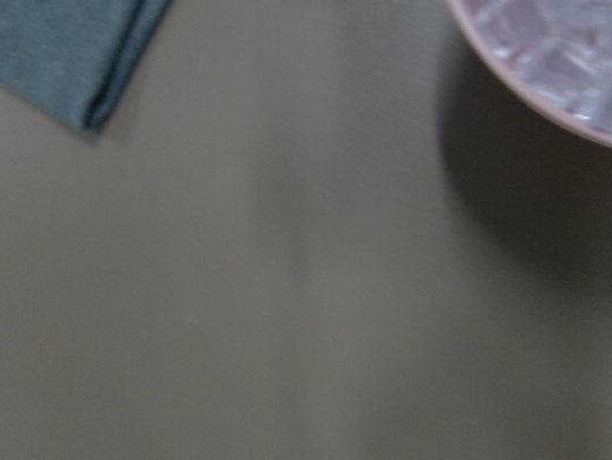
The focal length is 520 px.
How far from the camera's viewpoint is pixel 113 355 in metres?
0.339

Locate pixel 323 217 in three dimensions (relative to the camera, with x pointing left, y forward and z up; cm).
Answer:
(-1.0, 29.5, 0.7)

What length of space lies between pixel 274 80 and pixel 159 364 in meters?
0.187

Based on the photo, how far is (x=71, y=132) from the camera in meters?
0.360

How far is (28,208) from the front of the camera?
369 mm

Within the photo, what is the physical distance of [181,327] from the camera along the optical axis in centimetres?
32.3

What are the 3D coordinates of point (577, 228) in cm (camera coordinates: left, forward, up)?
(-13.3, 25.0, 0.1)

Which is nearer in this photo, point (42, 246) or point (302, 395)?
point (302, 395)

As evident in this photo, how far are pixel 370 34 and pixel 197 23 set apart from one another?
0.112m

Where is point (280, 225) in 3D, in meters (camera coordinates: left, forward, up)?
(0.015, 0.304, 0.003)

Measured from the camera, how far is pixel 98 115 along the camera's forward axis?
0.345m

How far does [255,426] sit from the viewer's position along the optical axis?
0.303m

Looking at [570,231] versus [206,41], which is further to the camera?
[206,41]

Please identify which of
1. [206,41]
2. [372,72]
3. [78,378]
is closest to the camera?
[372,72]

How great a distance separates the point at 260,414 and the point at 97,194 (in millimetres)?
177

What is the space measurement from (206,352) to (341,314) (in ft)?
0.290

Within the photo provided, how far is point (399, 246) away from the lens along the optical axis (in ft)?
0.918

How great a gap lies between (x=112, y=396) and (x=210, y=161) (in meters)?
0.163

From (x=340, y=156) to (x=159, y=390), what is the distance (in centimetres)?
18.1

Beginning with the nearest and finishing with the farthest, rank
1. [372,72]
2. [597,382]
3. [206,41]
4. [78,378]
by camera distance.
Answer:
[597,382]
[372,72]
[206,41]
[78,378]

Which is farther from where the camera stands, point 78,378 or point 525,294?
point 78,378

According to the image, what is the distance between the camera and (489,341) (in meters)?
0.262

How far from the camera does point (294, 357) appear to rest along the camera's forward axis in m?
0.298
